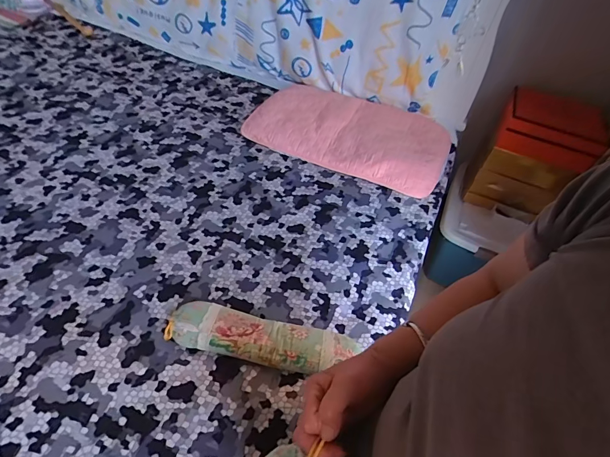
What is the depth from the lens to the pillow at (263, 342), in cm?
70.7
